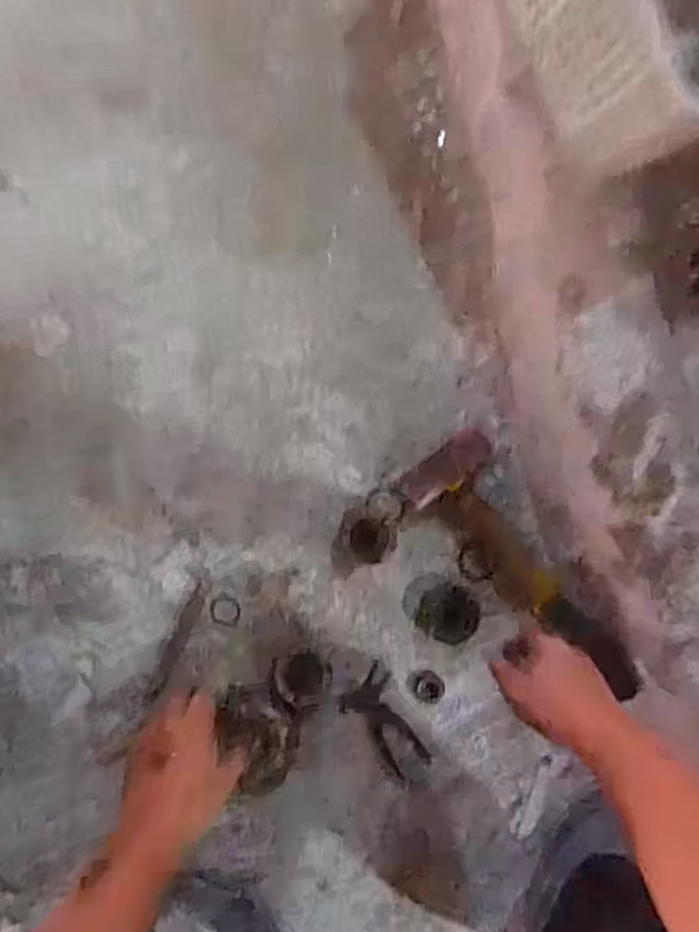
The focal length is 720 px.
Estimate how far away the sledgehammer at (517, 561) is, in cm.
86.1
